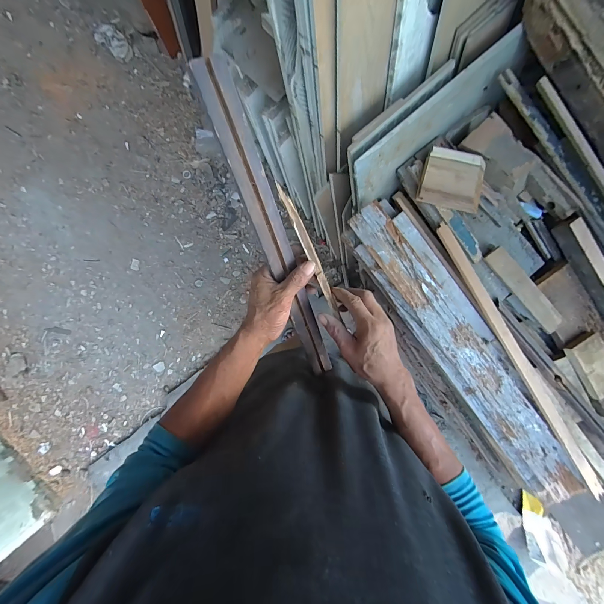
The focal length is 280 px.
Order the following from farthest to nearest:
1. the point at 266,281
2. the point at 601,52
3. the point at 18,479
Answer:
the point at 18,479
the point at 601,52
the point at 266,281

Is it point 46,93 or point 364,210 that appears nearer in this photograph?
point 364,210

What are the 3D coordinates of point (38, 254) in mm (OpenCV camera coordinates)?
(-1308, -234, 1392)

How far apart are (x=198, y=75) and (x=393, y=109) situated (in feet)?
1.80

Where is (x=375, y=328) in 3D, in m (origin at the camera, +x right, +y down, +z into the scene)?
(0.098, 0.035, 0.374)

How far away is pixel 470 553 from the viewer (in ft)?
0.75

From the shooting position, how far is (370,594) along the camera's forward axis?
15.4 cm

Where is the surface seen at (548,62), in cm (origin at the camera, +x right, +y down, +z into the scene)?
(57.1, -55.3, 65.0)

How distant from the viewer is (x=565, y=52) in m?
0.62

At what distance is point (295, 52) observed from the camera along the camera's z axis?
576 mm

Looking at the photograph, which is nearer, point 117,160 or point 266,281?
point 266,281

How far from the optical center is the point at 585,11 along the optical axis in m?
0.58

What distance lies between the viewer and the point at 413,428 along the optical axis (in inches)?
14.98

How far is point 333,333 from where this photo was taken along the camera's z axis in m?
0.40

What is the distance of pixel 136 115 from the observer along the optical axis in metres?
1.41

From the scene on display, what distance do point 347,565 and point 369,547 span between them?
0.077 feet

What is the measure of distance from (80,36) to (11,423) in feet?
6.46

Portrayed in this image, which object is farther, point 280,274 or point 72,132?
point 72,132

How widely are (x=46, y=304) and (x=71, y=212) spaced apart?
477 mm

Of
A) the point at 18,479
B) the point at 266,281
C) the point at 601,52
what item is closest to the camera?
the point at 266,281

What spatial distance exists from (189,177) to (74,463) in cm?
151.7

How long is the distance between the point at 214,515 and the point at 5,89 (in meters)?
2.26

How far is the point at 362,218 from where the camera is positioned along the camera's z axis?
722 millimetres
